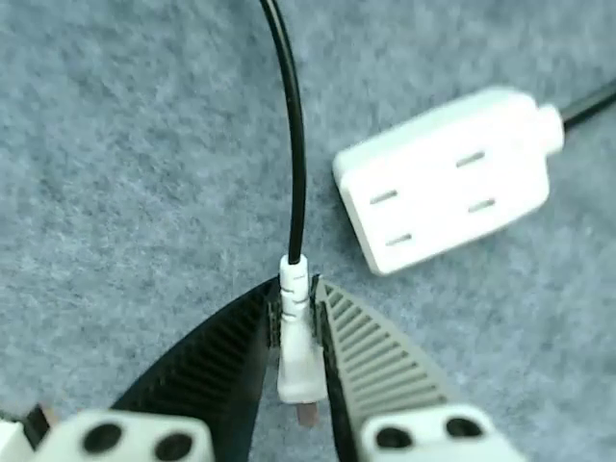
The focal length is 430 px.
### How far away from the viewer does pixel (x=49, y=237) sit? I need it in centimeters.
Roughly 12.9 centimeters.

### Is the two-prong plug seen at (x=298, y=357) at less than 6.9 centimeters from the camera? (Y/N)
N.

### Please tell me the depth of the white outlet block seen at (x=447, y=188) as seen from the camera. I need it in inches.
Roughly 4.2 inches.

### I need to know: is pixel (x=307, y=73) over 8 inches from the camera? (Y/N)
N.

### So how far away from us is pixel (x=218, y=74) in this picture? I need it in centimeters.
Roughly 11.2 centimeters.

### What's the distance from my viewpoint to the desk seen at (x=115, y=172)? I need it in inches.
Roughly 4.8 inches.

